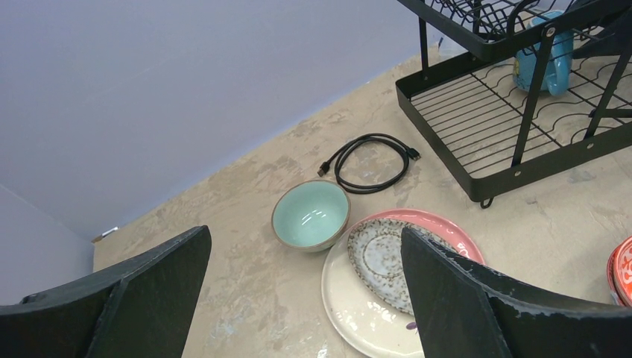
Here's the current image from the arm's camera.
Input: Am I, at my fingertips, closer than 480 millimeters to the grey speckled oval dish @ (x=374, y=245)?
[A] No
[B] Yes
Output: B
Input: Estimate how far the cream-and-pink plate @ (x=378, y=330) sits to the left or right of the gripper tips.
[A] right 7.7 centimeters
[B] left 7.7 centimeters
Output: A
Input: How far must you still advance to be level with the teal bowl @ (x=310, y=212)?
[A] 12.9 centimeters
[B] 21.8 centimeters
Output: B
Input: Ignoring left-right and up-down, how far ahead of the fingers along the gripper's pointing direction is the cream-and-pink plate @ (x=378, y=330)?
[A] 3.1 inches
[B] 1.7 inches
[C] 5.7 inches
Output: B
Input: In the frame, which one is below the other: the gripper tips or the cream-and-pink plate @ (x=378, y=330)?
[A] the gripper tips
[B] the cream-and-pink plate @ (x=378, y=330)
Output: B
